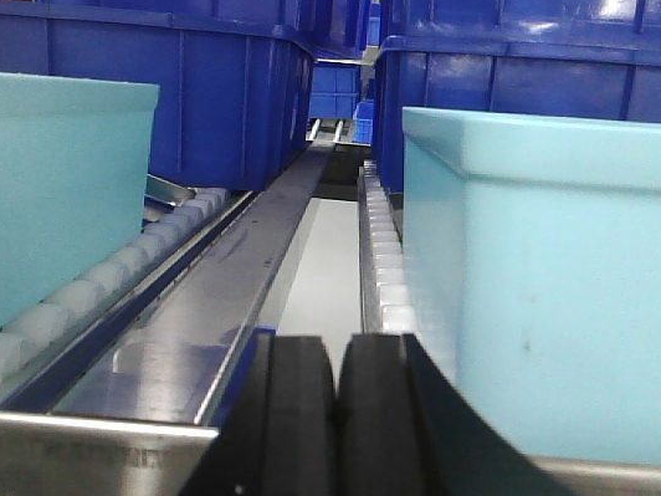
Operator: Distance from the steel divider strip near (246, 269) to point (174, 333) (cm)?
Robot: Somewhere around 10.1 centimetres.
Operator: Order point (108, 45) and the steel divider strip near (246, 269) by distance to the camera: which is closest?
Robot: The steel divider strip near (246, 269) sits closer.
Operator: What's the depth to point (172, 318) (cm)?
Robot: I'd say 30.8 centimetres.
